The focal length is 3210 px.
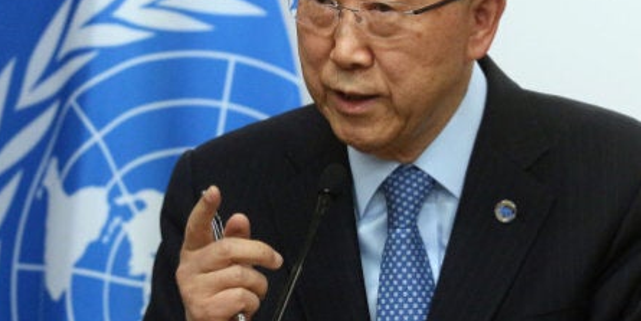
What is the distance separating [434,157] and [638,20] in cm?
217

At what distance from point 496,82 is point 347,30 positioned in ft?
2.21

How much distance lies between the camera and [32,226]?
6746 mm

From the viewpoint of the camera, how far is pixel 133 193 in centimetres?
668

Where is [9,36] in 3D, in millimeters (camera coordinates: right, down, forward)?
(-646, -257, 6656)

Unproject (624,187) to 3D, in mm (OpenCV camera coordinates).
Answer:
(460, 41, 4859)

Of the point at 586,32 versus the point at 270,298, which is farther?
the point at 586,32

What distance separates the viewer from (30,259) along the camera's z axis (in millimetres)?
6762

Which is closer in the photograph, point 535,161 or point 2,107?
point 535,161

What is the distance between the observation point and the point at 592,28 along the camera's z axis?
7.12 m

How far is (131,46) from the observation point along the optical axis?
665 centimetres

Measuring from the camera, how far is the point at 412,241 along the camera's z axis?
4.85 m

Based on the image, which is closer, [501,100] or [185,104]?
[501,100]

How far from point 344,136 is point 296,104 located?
2085 mm

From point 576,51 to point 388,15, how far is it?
259 cm

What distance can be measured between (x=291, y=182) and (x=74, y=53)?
5.25 ft

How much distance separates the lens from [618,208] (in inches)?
189

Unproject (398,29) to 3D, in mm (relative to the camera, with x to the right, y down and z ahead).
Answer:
(112, -188, 4614)

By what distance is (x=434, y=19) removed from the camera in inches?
185

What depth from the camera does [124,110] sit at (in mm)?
6642

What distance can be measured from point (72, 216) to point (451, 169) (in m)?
1.84
